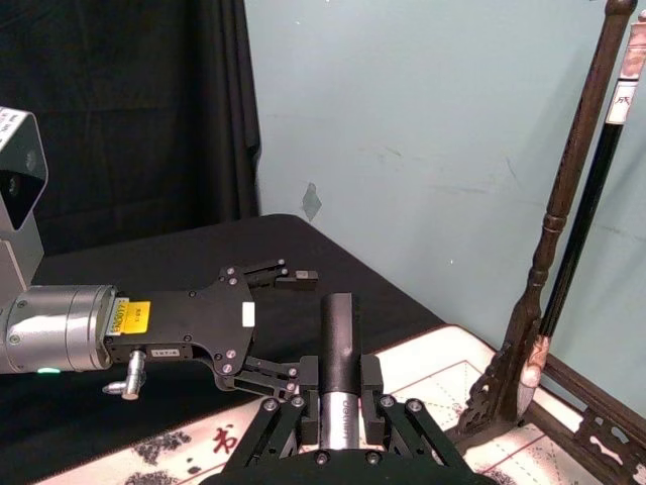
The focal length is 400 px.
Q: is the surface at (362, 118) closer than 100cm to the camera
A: Yes.
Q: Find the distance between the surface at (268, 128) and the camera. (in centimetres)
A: 80.6cm.
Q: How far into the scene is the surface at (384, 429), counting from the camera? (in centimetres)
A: 14.2cm.
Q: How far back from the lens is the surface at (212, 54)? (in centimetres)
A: 76.6cm.
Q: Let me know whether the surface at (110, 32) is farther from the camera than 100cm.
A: No.
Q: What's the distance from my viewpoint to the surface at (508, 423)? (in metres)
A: 0.328m.
